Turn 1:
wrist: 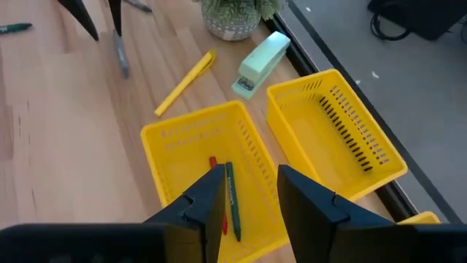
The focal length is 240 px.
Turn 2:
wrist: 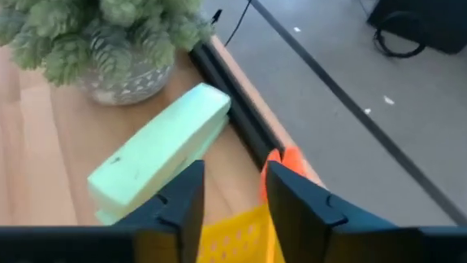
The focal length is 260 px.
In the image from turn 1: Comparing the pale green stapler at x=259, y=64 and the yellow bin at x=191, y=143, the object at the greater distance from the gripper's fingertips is the pale green stapler.
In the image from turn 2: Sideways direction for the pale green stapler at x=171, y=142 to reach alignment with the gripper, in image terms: right.
